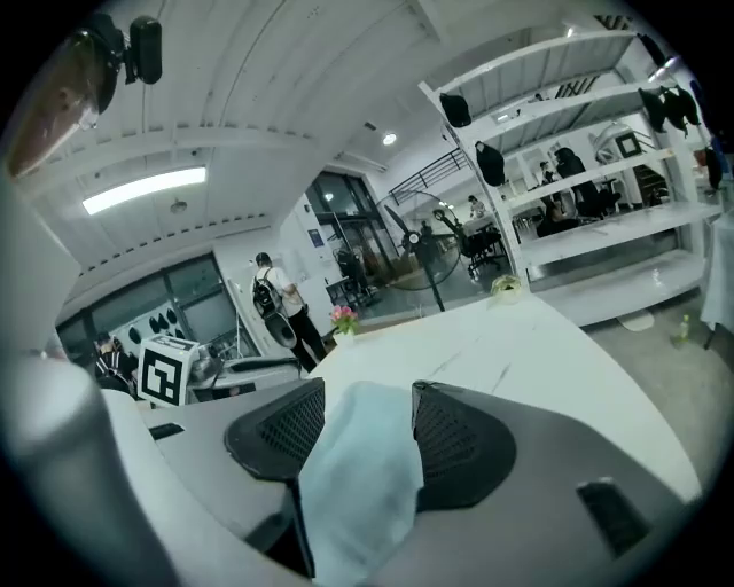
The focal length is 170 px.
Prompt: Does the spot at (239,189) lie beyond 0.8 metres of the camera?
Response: yes

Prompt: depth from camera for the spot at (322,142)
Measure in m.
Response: Maybe 1.80 metres.

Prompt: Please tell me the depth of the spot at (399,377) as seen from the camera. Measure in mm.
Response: 349 millimetres from the camera.

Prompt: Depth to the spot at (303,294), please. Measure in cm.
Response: The camera is 294 centimetres from the spot at (303,294).

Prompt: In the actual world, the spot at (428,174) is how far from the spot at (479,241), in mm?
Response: 5365 millimetres

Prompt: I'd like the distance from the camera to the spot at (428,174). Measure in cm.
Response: I'd say 570 centimetres.

